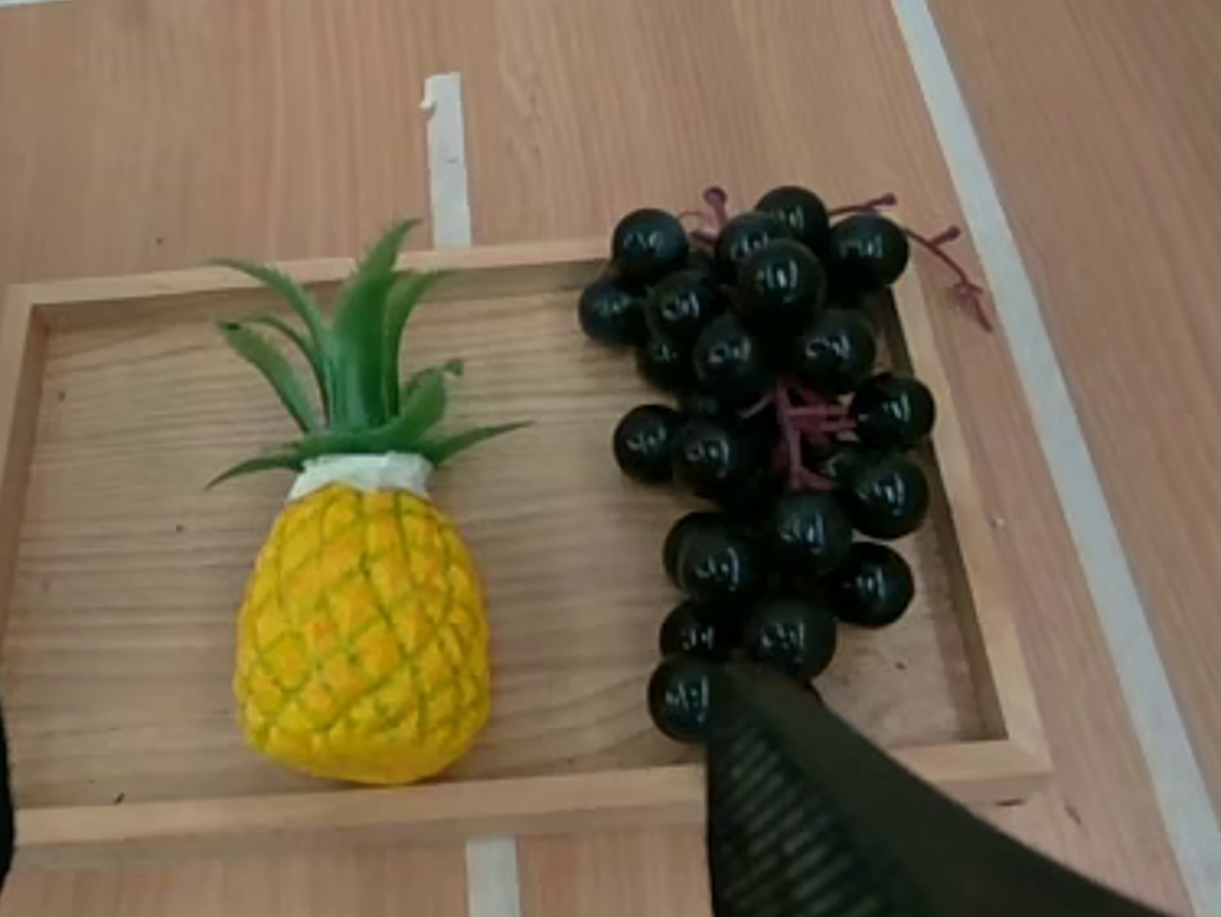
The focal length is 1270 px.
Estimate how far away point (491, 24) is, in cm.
44.3
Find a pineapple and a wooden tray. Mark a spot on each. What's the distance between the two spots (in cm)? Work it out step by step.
Pineapple: at (364, 641), depth ≈ 26.2 cm
Wooden tray: at (102, 559), depth ≈ 33.9 cm
Gap across the image ≈ 7.8 cm
Depth gap = 33.9 - 26.2 = 7.7 cm
Distance = √(gap across the image² + depth gap²) = √(7.8² + 7.7²) = 11.0 cm
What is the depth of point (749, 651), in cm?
28.2
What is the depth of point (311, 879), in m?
0.301
